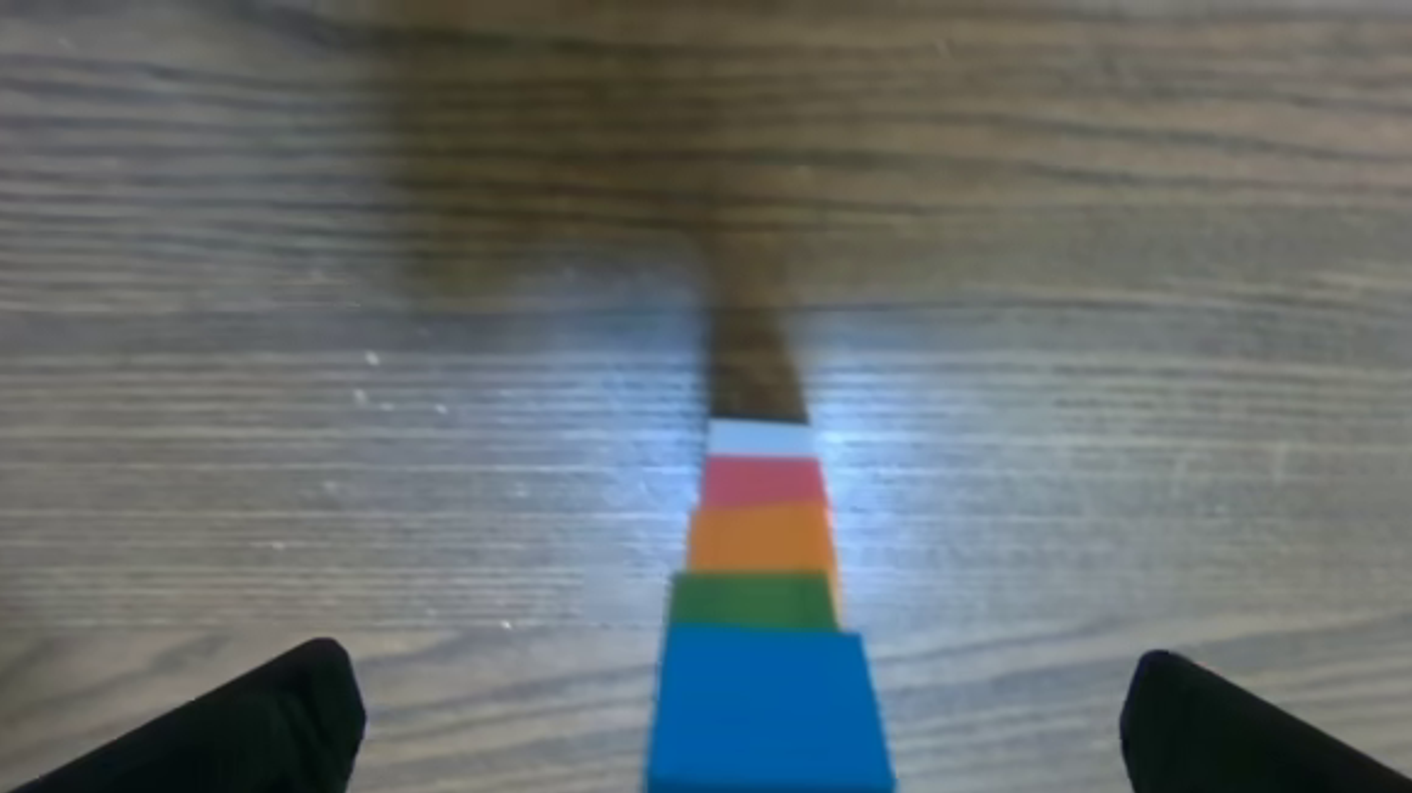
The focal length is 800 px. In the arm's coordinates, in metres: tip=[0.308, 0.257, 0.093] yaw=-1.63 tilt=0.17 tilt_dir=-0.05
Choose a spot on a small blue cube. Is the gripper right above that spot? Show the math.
Small blue cube: at (775, 684)
Spot straight below the gripper: (739, 656)
Gap right in the picture ≈ 0.004 m
Gap up in the picture ≈ -0.001 m
Picture right, in the arm's axes = (cos(yaw), sin(yaw)) = (cos(-1.63), sin(-1.63)) = (-0.059, -0.998)
Picture up, in the arm's axes = (-sin(yaw), cos(yaw)) = (0.998, -0.059)
Move = gap right * picture right + gap up * picture up = 0.004 * (-0.059, -0.998) + (-0.001) * (0.998, -0.059) = (-0.001, -0.004) m
New position = tip + move = (0.308, 0.257) + (-0.001, -0.004) = (0.307, 0.253) m
Distance to move = sqrt((-0.001)^2 + (-0.004)^2) = 0.004 m
Lined up (within 0.02 m)? 0.004 < 0.02, so yes
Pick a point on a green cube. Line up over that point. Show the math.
Green cube: at (775, 599)
Spot straight below the gripper: (739, 656)
Gap right in the picture ≈ 0.005 m
Gap up in the picture ≈ 0.001 m
Picture right, in the arm's axes = (cos(yaw), sin(yaw)) = (cos(-1.63), sin(-1.63)) = (-0.059, -0.998)
Picture up, in the arm's axes = (-sin(yaw), cos(yaw)) = (0.998, -0.059)
Move = gap right * picture right + gap up * picture up = 0.005 * (-0.059, -0.998) + 0.001 * (0.998, -0.059) = (0.001, -0.005) m
New position = tip + move = (0.308, 0.257) + (0.001, -0.005) = (0.309, 0.252) m
Distance to move = sqrt(0.001^2 + (-0.005)^2) = 0.005 m
Lined up before the move (within 0.02 m)? 0.005 < 0.02, so yes
